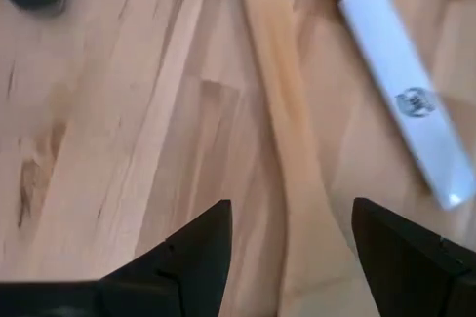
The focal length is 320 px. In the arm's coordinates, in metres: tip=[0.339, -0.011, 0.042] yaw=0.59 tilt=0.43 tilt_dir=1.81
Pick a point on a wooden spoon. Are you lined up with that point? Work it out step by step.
Wooden spoon: pixel (293, 184)
Spot straight below the gripper: (271, 197)
Error right in the image ~ 0.012 m
Error up in the image ~ 0.007 m
Image right, in the arm's axes = (cos(yaw), sin(yaw)) = (cos(0.59), sin(0.59)) = (0.831, 0.556)
Image up, in the arm's axes = (-sin(yaw), cos(yaw)) = (-0.556, 0.831)
Move = error right * image right + error up * image up = 0.012 * (0.831, 0.556) + 0.007 * (-0.556, 0.831) = (0.006, 0.012) m
Goal = tip + move = (0.339, -0.011) + (0.006, 0.012) = (0.345, 0.001) m
Length of the move = sqrt(0.006**2 + 0.012**2) = 0.013 m
Lined up (within 0.02 m)? 0.013 < 0.02, so yes
